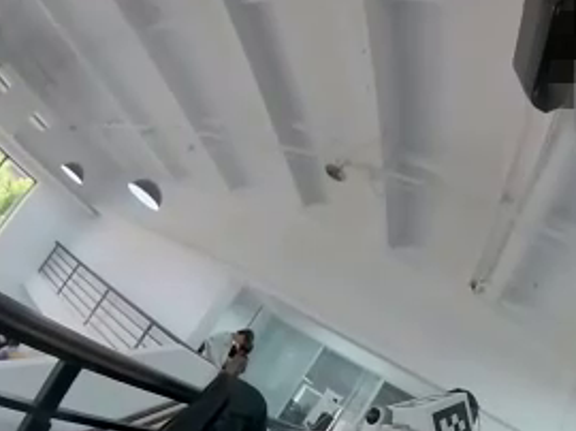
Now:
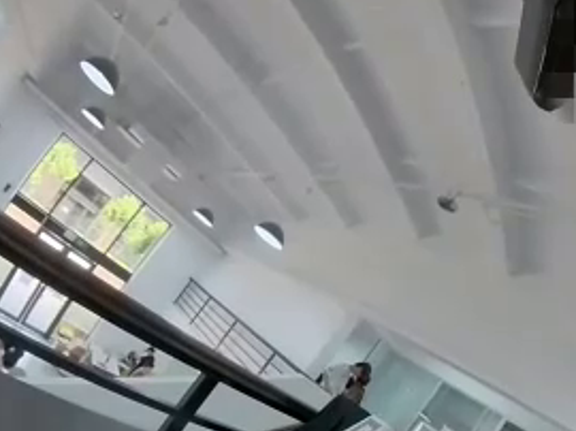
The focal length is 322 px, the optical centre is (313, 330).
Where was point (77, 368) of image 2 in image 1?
out of view
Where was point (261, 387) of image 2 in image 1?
[132, 370]
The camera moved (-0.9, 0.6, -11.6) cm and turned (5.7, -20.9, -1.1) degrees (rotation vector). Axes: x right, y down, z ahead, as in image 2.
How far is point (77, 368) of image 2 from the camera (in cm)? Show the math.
Match in image 1: out of view, so can't triangulate
Estimated depth ≈ 70.2 cm
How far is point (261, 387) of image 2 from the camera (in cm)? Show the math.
Match in image 1: (132, 370)
Lens distortion: too large to triangulate
Estimated depth ≈ 113.0 cm
